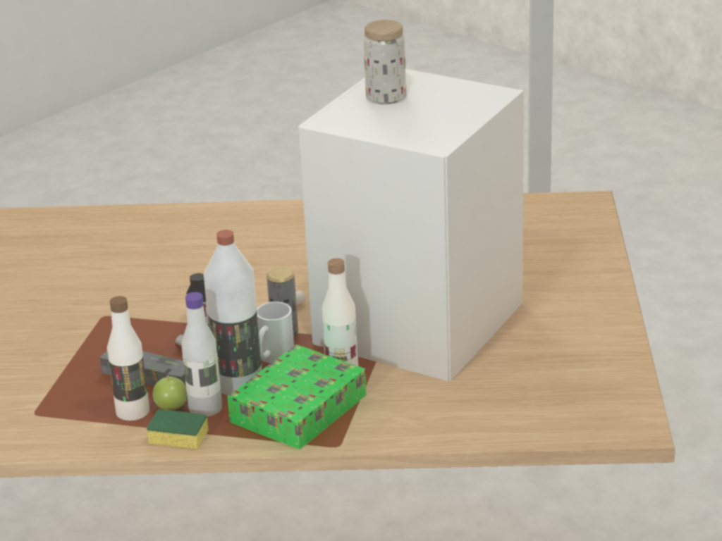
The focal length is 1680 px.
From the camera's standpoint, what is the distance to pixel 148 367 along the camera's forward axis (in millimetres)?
3073

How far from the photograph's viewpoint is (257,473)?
4076mm

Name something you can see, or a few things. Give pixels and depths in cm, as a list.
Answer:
- sponge (177, 429): 290.0 cm

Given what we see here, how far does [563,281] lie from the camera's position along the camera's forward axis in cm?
335.2

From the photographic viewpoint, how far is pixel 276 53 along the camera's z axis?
6.390 m

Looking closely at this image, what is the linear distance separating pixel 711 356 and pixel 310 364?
1749mm

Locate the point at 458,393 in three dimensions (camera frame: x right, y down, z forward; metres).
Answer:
(0.176, 0.221, 3.022)

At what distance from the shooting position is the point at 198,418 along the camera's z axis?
9.603ft

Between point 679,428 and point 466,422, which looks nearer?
point 466,422

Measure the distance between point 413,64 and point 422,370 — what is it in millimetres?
3308

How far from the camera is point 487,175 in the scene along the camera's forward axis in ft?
9.847

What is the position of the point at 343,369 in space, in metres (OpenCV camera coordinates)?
(-0.032, 0.177, 3.000)

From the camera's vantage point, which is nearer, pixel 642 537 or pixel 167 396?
pixel 167 396

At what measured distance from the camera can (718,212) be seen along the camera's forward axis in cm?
513.7

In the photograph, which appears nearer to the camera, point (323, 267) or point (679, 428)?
point (323, 267)

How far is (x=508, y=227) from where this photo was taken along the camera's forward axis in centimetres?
314.0

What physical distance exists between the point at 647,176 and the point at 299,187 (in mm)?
1115

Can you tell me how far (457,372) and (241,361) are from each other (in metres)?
0.397
